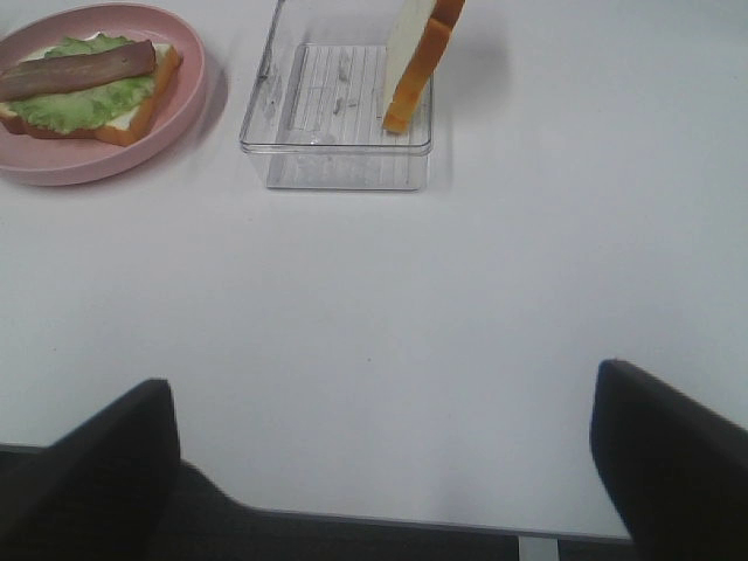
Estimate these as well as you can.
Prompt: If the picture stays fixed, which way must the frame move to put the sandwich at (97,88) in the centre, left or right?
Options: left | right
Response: left

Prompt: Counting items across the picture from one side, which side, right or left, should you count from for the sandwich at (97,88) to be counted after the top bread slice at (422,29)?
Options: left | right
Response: right

